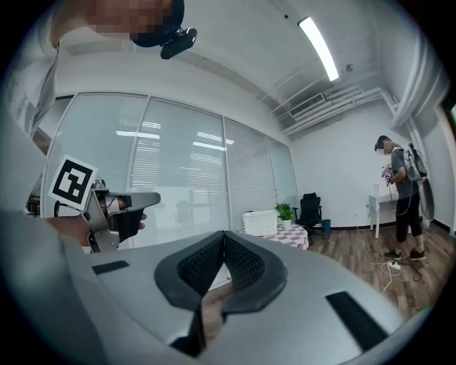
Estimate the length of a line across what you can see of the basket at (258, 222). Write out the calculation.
Actual span ≈ 33.2 cm
Edge pixels: (243, 225), (277, 222)
Apparent span = √((277 - 243)² + (225 - 222)²) = 34 px
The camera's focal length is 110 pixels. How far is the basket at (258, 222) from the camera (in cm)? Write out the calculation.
Distance from the camera = focal length × actual span / apparent span = 110 × 33.2 / 34 = 107.4 cm
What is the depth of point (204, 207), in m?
1.195
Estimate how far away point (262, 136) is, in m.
2.136
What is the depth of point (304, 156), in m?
2.584
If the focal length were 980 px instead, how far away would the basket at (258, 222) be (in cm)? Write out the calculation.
Distance from the camera = focal length × actual span / apparent span = 980 × 33.2 / 34 = 956.9 cm
